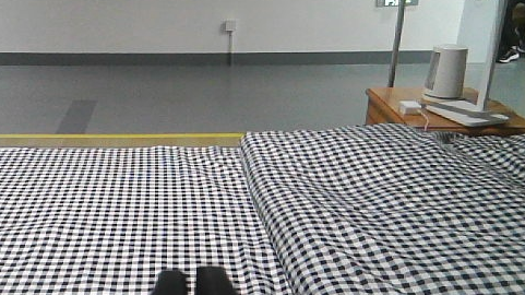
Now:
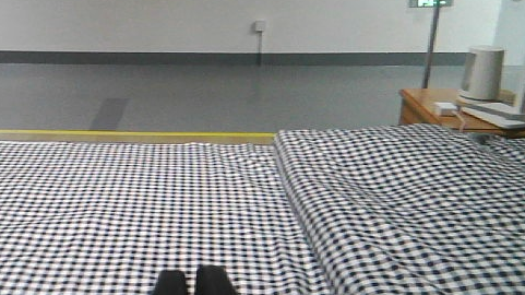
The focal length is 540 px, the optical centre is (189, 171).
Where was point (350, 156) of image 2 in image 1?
[316, 158]
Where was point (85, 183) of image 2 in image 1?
[47, 190]
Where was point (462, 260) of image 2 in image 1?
[425, 263]
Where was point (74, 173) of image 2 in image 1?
[35, 180]
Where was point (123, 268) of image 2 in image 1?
[83, 280]
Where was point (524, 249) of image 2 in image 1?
[487, 250]
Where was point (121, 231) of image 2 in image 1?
[82, 240]
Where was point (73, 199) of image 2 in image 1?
[33, 208]
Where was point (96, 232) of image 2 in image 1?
[56, 242]
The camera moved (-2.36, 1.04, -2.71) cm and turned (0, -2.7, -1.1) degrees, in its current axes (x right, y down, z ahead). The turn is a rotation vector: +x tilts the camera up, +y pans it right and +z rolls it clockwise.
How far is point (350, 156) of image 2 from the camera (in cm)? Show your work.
Same point in image 1: (316, 158)
Lens distortion: small
With the camera's turn undone = (316, 158) rotated by (0, 2.7, 1.1) degrees = (343, 161)
Disparity in x = 343 - 350 = -7 px, too small to triangulate
Depth ~ 127.1 cm
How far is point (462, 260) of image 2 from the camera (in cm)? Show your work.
Same point in image 1: (425, 263)
Lens distortion: small
With the camera's turn undone = (425, 263) rotated by (0, 2.7, 1.1) degrees = (454, 270)
Disparity in y = 270 - 260 = 10 px
Pixels from centre = 270 - 171 = 99 px
Depth = (focal length * move down - pixels from centre * move ahead) / disparity = (540 * 1.04 - 99 * (-2.71)) / 10 = (561.6 - (-268.29)) / 10 = 829.89 / 10 = 83.0 cm
